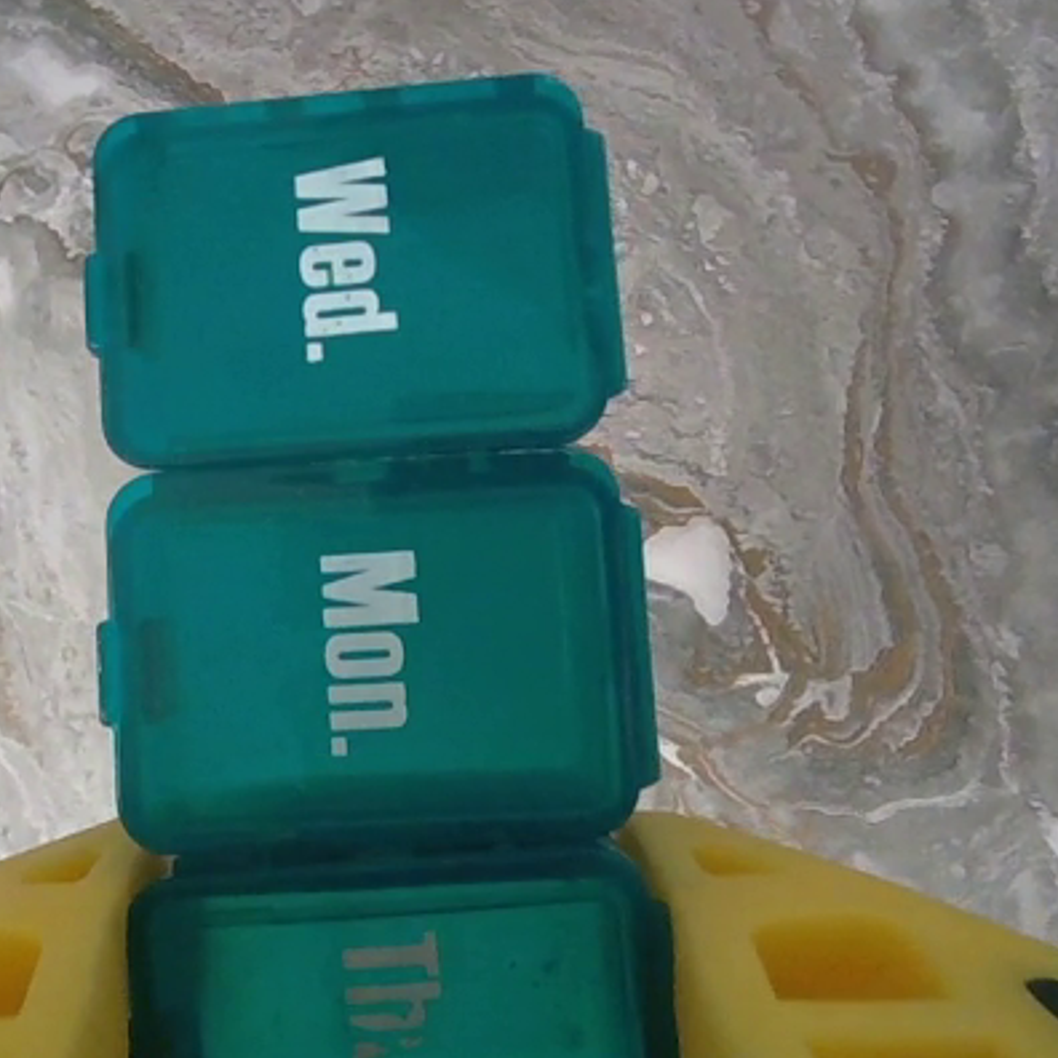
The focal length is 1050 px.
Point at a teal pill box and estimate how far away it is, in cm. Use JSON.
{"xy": [340, 273], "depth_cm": 7.8}
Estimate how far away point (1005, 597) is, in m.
0.191
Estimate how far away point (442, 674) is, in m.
0.075
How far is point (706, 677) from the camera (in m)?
0.205
